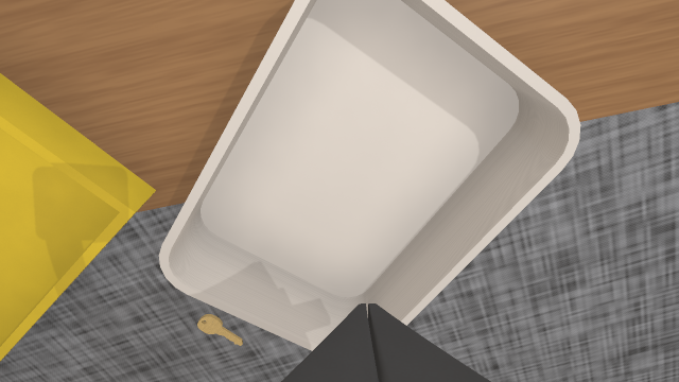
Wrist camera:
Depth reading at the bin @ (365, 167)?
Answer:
24.9 centimeters
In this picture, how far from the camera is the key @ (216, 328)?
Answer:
31.3 centimeters
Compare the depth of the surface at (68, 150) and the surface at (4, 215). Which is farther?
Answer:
The surface at (4, 215)
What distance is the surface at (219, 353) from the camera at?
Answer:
33.0 centimeters
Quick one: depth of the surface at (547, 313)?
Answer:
31.1 centimeters
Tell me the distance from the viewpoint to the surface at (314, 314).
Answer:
26.6 centimeters
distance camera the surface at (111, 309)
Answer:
30.7 centimeters
